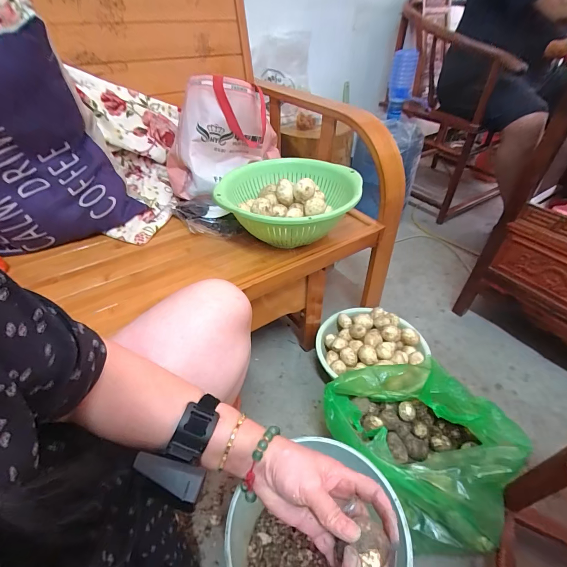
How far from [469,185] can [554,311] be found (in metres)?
1.08

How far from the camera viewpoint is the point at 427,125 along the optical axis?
134.1 centimetres

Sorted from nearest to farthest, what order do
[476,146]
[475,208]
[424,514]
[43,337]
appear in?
1. [43,337]
2. [424,514]
3. [476,146]
4. [475,208]

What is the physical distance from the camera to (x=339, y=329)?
2.880 feet

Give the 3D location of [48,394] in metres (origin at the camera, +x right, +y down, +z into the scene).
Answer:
(-0.199, 0.094, 0.272)

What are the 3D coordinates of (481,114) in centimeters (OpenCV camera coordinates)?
(68.1, -58.4, 110.9)

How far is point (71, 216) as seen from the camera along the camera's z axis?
663 mm

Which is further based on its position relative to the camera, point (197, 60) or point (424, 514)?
point (197, 60)

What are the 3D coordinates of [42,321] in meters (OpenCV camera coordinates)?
(-0.188, 0.030, 0.251)

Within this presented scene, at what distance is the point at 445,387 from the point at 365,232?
0.35m

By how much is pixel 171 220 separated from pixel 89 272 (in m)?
0.22

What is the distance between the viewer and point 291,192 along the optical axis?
0.65 metres

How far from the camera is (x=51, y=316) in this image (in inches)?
10.42

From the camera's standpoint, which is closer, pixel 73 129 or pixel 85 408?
pixel 85 408

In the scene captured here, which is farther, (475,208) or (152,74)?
(475,208)

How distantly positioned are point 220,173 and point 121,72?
1.121 ft

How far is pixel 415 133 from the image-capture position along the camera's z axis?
115.0 cm

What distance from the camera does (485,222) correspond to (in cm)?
144.5

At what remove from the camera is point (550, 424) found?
2.499ft

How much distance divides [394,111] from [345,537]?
1297mm

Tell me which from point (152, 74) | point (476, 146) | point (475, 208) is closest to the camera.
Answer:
point (152, 74)

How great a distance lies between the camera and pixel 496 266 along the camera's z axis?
86.2 cm

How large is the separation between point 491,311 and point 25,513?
1.10 metres
